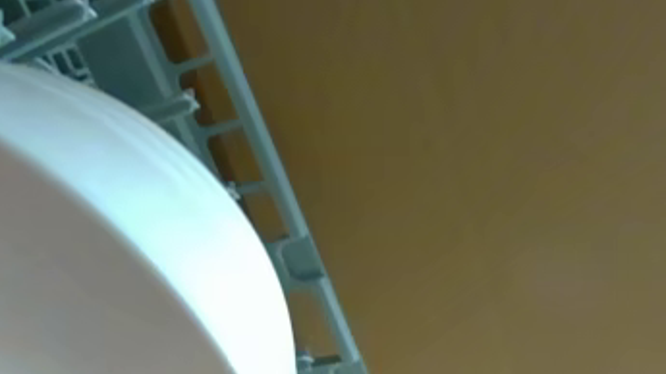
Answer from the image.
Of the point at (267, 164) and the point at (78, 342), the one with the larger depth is the point at (267, 164).
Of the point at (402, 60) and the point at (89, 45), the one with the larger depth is the point at (402, 60).
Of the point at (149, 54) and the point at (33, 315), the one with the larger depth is the point at (149, 54).
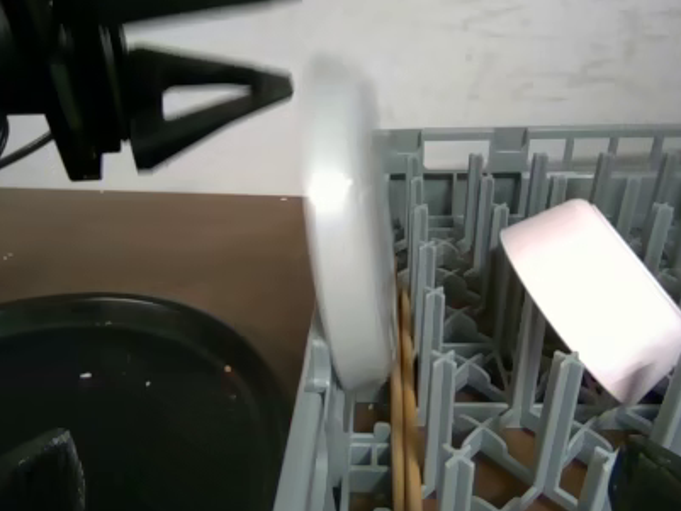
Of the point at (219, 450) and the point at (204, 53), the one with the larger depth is the point at (204, 53).
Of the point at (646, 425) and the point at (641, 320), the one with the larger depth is the point at (646, 425).
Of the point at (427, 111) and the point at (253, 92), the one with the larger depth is the point at (427, 111).
